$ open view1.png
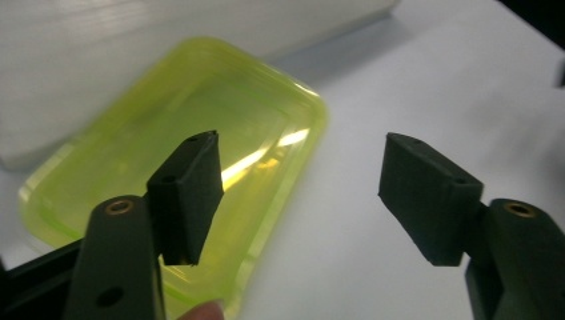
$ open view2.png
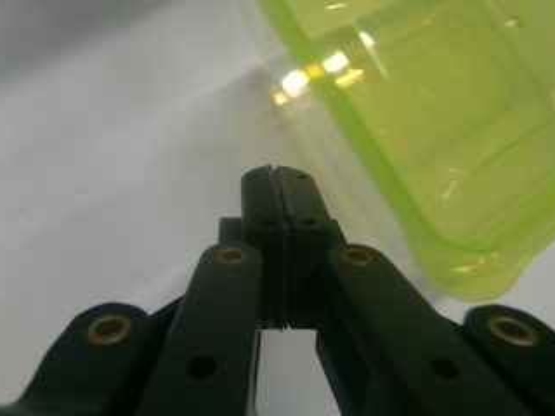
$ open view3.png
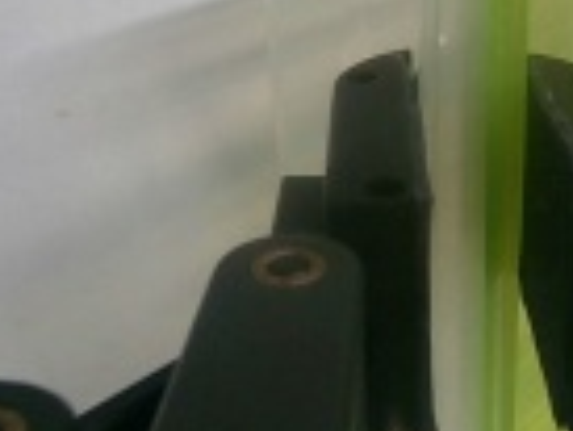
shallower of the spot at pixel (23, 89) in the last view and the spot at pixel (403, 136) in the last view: the spot at pixel (403, 136) in the last view
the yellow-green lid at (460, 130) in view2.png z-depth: 17 cm
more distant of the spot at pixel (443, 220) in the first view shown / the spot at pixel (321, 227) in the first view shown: the spot at pixel (321, 227) in the first view shown
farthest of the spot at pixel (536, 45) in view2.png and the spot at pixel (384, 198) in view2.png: the spot at pixel (536, 45) in view2.png
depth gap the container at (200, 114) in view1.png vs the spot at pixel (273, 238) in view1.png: 3 cm
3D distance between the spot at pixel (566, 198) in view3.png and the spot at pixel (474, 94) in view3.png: 2 cm
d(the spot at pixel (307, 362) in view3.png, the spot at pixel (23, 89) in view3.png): 9 cm
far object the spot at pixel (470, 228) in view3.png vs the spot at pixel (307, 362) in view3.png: the spot at pixel (470, 228) in view3.png
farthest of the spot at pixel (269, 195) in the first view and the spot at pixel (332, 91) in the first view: the spot at pixel (332, 91) in the first view
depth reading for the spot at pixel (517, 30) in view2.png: 19 cm
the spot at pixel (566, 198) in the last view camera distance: 8 cm
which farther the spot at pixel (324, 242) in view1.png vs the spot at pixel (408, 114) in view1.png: the spot at pixel (408, 114) in view1.png
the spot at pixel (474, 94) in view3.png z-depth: 10 cm
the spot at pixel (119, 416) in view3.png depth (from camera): 7 cm
